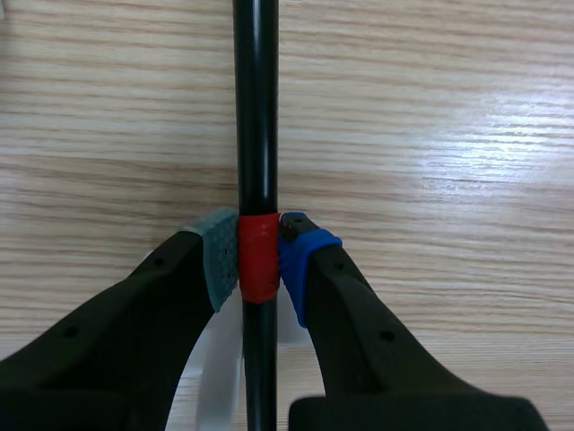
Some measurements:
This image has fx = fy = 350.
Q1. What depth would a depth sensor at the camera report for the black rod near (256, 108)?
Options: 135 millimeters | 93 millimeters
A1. 93 millimeters

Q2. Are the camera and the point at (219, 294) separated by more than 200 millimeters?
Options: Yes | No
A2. No

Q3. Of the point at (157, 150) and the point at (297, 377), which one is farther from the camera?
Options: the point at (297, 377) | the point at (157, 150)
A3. the point at (297, 377)

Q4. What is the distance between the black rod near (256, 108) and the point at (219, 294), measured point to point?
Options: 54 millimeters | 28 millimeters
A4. 54 millimeters

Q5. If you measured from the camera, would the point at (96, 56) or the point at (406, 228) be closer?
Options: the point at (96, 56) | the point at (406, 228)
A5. the point at (96, 56)

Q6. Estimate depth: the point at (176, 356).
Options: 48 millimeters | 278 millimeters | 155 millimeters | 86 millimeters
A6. 86 millimeters

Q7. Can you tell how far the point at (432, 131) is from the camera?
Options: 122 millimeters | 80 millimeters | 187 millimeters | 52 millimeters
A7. 122 millimeters

